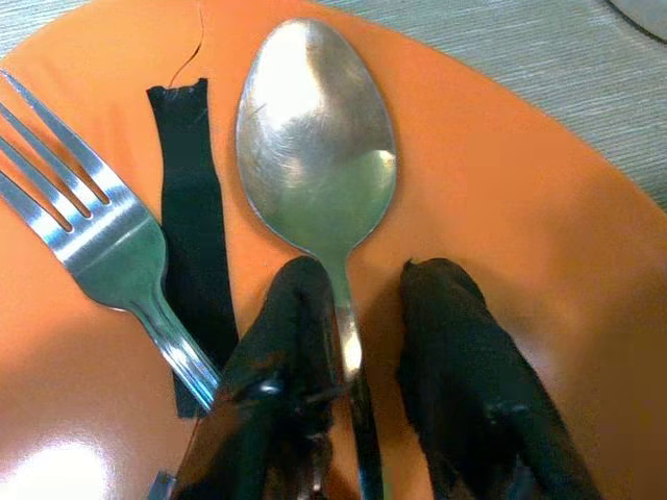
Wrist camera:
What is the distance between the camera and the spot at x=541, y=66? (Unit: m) ~0.122 m
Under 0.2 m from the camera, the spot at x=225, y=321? Yes
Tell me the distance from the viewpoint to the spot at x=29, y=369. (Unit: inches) ~3.8 in
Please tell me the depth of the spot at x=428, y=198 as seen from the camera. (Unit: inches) ~4.1 in
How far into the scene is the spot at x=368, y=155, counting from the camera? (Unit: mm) ~107 mm
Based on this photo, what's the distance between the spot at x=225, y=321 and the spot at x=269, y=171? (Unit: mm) ~39 mm
